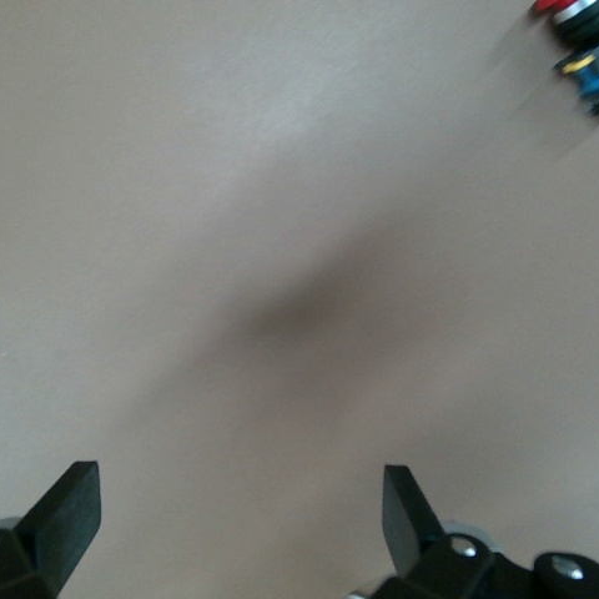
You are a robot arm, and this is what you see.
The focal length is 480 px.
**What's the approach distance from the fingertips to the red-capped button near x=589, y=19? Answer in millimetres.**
111

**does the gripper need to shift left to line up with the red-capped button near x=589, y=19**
Nope.

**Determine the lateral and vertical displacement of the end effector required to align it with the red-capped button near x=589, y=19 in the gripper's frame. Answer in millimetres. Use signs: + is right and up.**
177, 197

